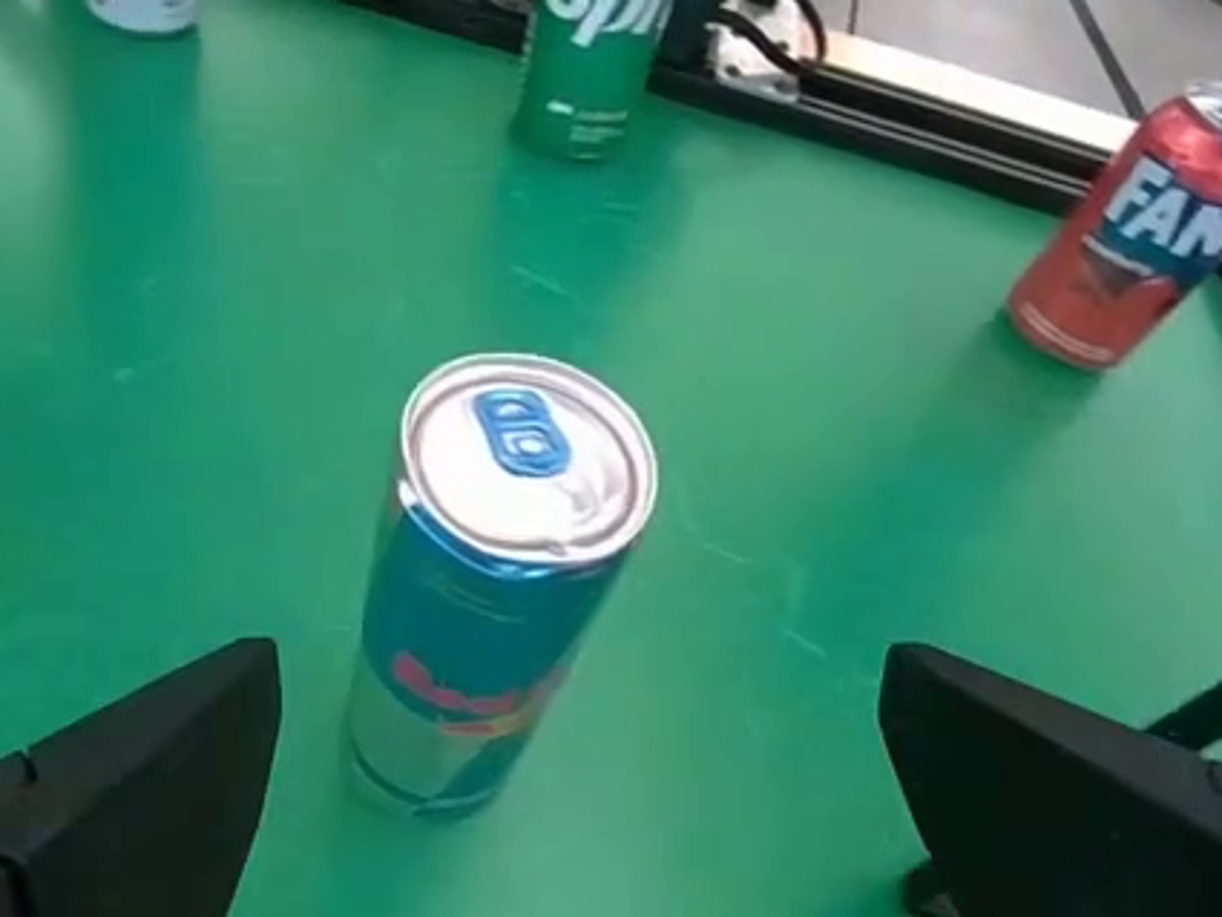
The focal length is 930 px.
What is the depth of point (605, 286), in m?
0.436
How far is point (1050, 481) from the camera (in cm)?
41.7
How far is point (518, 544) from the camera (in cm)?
17.0
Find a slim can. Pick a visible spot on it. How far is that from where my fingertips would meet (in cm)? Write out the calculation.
Where the fingertips would meet: pixel (591, 677), depth: about 10.9 cm
Slim can: pixel (495, 584), depth: about 17.2 cm
Forward = object depth - fingertip depth = 17.2 - 10.9 = 6.3 cm
Right of the fingertips: about -1.1 cm
Down from the fingertips: about -0.6 cm
Total distance = sqrt(forward^2 + right^2 + down^2) = sqrt(6.3^2 + (-1.1)^2 + (-0.6)^2) = 6.4 cm
